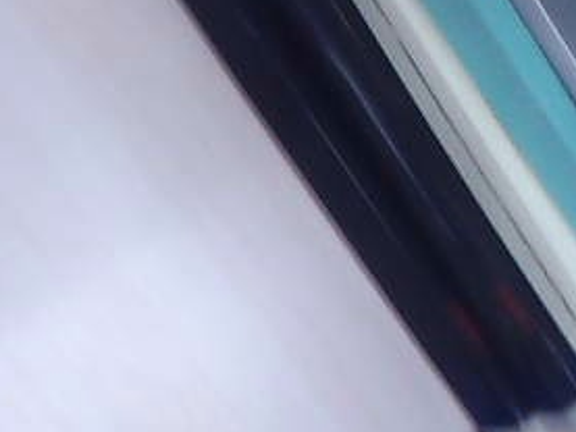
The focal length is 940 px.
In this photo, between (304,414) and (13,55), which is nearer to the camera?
(13,55)

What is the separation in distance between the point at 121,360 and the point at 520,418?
0.583ft

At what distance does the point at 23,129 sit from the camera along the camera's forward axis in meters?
0.357

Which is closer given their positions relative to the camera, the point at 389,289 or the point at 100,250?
the point at 100,250

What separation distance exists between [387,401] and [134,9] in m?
0.198

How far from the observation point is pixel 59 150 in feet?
1.187

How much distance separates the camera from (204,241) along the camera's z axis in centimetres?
38.5

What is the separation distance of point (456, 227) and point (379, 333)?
0.203 ft

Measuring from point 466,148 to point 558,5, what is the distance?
0.061m

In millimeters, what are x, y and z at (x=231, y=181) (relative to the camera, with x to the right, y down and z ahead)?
(-23, -14, 392)

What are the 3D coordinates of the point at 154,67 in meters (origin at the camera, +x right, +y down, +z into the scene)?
(-0.053, -0.059, 0.382)

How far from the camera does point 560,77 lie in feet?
1.145

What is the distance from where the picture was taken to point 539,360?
400mm

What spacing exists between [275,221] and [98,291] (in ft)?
0.268

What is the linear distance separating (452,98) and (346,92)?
0.132ft

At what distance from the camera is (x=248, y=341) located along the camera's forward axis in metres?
0.389

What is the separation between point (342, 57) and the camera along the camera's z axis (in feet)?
1.217

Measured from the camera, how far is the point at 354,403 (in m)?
0.408

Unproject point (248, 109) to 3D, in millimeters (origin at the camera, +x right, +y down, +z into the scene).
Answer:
(-17, -44, 398)

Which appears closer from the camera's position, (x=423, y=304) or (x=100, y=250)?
(x=100, y=250)

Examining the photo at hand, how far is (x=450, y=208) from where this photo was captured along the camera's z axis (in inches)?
15.18
